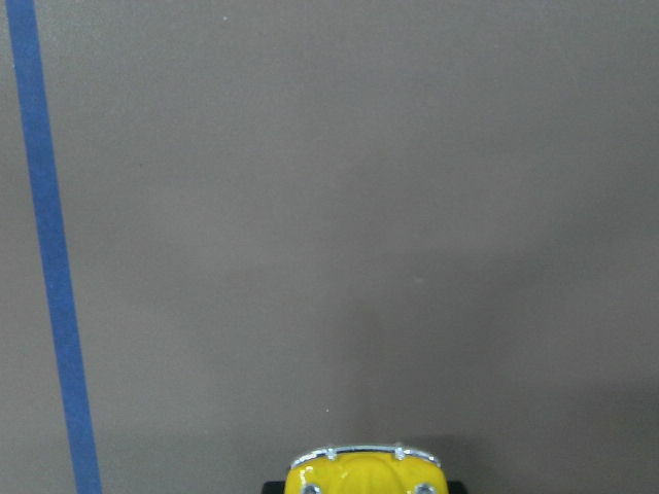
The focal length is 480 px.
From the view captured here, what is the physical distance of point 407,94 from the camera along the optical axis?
177 millimetres

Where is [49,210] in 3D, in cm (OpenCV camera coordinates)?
(-10.6, -1.5, 18.1)

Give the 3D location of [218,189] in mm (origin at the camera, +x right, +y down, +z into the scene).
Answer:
(-42, -22, 181)

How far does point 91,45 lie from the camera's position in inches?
6.83

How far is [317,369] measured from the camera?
0.620 feet

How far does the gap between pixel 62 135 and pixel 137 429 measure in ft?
0.39

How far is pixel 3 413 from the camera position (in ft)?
0.62

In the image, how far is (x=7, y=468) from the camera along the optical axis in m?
0.19

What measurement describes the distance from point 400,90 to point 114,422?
0.17 meters

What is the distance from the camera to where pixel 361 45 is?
175 millimetres

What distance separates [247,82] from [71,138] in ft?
0.23

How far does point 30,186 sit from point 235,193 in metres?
0.08

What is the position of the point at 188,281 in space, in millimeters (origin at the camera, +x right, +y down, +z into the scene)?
(-54, 13, 185)

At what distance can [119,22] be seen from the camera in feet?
0.57

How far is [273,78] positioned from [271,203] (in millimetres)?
46

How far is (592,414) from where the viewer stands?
0.19m

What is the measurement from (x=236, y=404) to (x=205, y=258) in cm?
6.0

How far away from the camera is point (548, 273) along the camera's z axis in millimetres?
186
